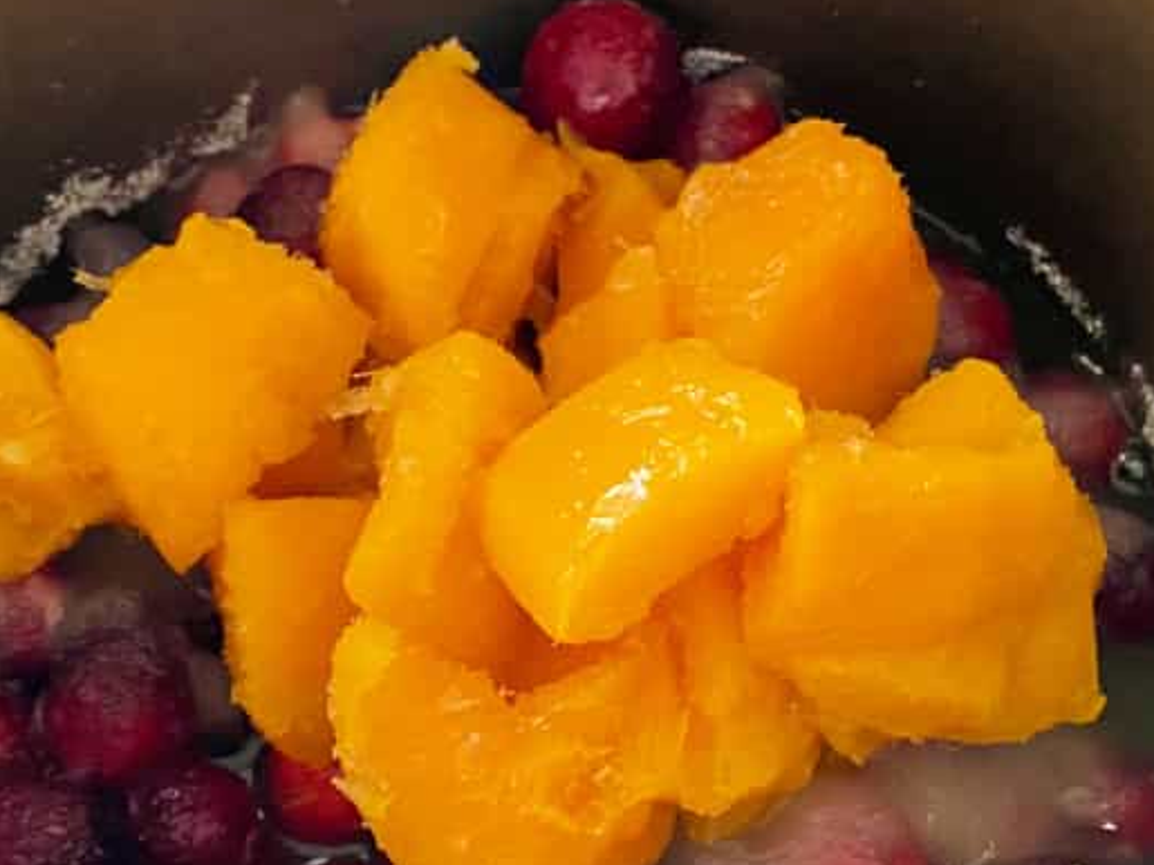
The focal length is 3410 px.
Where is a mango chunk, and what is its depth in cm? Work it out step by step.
Pixel: (205, 375)
Edges: (124, 505), (283, 249)
Size in the image = sqrt((283 - 124)**2 + (505 - 249)**2) = 301 px
Physical size ~ 3.0 cm
Depth = focal length * physical size / size in the image = 3410 * 3.0 / 301 = 34.0 cm
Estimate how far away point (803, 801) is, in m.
0.333
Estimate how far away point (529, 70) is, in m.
0.371
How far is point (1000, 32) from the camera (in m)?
0.357
